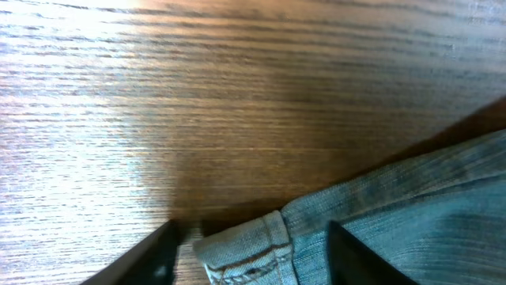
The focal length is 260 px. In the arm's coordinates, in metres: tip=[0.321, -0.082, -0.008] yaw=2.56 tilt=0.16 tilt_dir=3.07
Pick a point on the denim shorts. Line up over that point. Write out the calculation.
Denim shorts: pixel (422, 209)
Spot straight below the gripper: (250, 234)
Offset right in the image ~ 0.068 m
Offset up in the image ~ 0.006 m
Image right, in the arm's axes = (cos(yaw), sin(yaw)) = (cos(2.56), sin(2.56)) = (-0.836, 0.549)
Image up, in the arm's axes = (-sin(yaw), cos(yaw)) = (-0.549, -0.836)
Move = offset right * image right + offset up * image up = 0.068 * (-0.836, 0.549) + 0.006 * (-0.549, -0.836) = (-0.060, 0.032) m
Goal = tip + move = (0.321, -0.082) + (-0.060, 0.032) = (0.261, -0.050) m
Distance to move = sqrt((-0.060)**2 + 0.032**2) = 0.068 m
Lined up before the move (within 0.02 m)? 0.068 >= 0.02, so no
